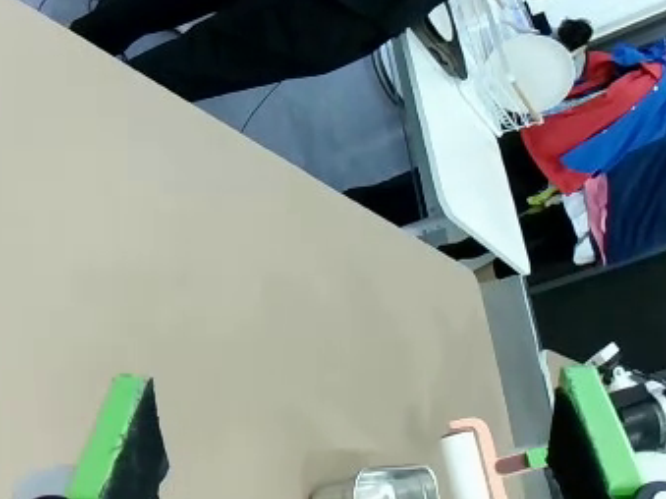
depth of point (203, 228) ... 0.63 m
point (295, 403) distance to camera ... 0.67 m
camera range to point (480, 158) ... 1.64 m
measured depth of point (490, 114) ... 1.86 m
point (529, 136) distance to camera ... 2.10 m
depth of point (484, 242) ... 1.48 m
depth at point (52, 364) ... 0.44 m
